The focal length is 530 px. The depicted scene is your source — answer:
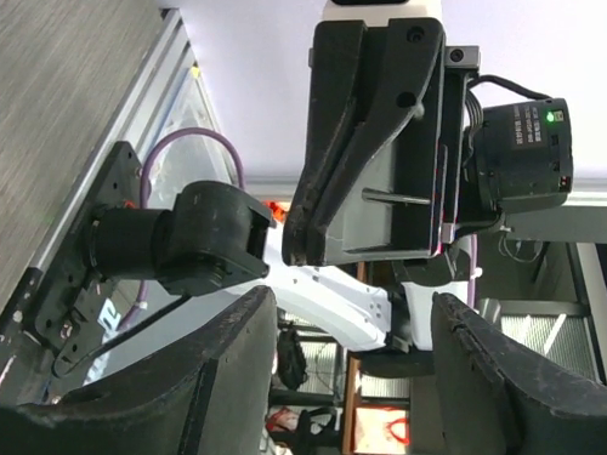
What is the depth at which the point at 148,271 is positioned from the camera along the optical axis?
45.1 centimetres

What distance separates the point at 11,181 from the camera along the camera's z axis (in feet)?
1.258

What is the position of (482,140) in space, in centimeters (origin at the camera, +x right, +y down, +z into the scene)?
(10.1, -4.9, 28.6)

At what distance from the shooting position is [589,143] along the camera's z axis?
27.30 inches

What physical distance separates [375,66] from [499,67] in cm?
47.2

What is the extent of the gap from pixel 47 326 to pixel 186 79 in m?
0.362

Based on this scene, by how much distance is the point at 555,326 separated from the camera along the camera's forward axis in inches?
186.13

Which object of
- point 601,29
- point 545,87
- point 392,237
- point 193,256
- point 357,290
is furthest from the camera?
point 545,87

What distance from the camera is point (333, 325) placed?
51.0 centimetres

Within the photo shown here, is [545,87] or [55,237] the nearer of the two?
[55,237]

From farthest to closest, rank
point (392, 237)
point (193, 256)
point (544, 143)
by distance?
point (193, 256) → point (544, 143) → point (392, 237)

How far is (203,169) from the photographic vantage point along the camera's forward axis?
71.5cm

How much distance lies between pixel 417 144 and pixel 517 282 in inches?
200.81

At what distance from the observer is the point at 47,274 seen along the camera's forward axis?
0.416m

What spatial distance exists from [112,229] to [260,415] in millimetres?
358

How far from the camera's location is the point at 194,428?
3.02 inches

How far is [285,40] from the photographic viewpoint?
2.114 ft

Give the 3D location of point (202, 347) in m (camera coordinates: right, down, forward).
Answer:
(-0.018, 0.022, 0.097)

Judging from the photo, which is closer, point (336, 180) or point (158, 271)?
point (336, 180)

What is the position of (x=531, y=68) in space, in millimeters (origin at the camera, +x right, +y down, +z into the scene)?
(279, -195, 615)

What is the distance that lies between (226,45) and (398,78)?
0.511 m

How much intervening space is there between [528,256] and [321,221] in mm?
5134
